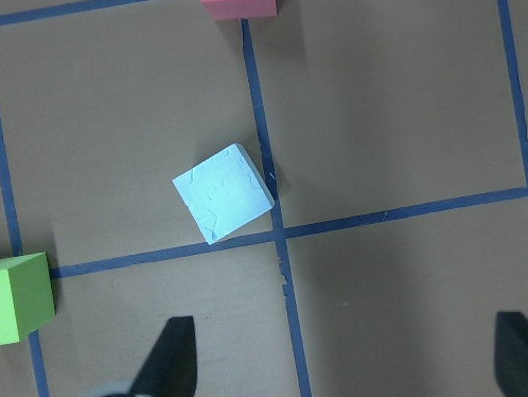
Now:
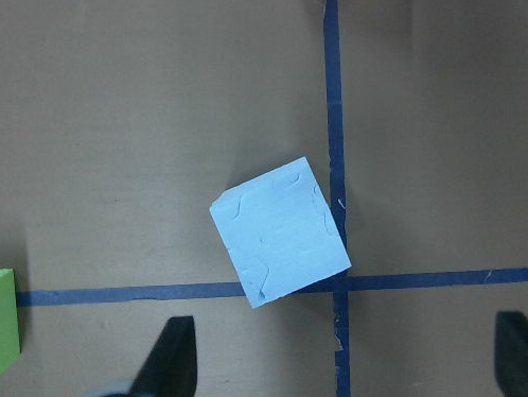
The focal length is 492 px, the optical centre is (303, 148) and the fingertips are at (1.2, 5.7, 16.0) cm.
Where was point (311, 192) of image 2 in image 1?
[238, 161]
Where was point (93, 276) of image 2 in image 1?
[103, 250]
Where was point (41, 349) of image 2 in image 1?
[70, 310]
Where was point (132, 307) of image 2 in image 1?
[132, 270]
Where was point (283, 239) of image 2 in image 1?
[224, 195]
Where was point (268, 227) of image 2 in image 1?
[213, 188]
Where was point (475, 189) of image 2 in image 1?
[366, 153]
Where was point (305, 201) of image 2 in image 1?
[236, 167]
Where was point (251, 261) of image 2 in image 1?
[205, 213]
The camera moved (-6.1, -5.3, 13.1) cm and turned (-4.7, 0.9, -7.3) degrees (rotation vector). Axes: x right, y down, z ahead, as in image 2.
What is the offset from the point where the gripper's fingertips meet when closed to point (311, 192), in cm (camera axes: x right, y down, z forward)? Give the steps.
Same point in image 1: (238, 161)
Lens distortion: small
Corrected for the turn = (238, 161) rotated by (4.7, -0.9, 7.3) degrees = (231, 112)
Parallax in x = 231 − 311 = -80 px
Pixels from centre = 231 − 303 = -72 px
Depth = (focal length × move right − pixels from centre × move ahead) / parallax = (492 × (-6.1) − (-72) × 13.1) / (-80) = (-3001.2 − (-943.2)) / (-80) = -2058 / (-80) = 25.7 cm
Right of the camera = (x − centre x) × depth / focal length = (311 − 303) × 25.7 / 492 = 0.4 cm
Down from the camera = (y − centre y) × depth / focal length = (192 − 148) × 25.7 / 492 = 2.3 cm
From the fingertips = (right, down, depth) − fingertips = (0.4, 2.3, 25.7) − (1.2, 5.7, 16.0) = (-0.8, -3.4, 9.7) cm
Between the fingers? no
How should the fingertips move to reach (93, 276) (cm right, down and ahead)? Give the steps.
Same point in image 1: (103, 250)
Lens distortion: small
Corrected for the turn = (103, 250) rotated by (4.7, -0.9, 7.3) degrees = (88, 183)
Parallax in y = 183 − 276 = -93 px
Pixels from centre = 183 − 148 = 35 px
Depth = (focal length × move down − pixels from centre × move ahead) / parallax = (492 × (-5.3) − 35 × 13.1) / (-93) = (-2607.6 − 458.5) / (-93) = -3066.1 / (-93) = 33.0 cm
Right of the camera = (x − centre x) × depth / focal length = (93 − 303) × 33.0 / 492 = -14.1 cm
Down from the camera = (y − centre y) × depth / focal length = (276 − 148) × 33.0 / 492 = 8.6 cm
From the fingertips = (right, down, depth) − fingertips = (-14.1, 8.6, 33.0) − (1.2, 5.7, 16.0) = (-15.3, 2.9, 17.0) cm
Between the fingers? no
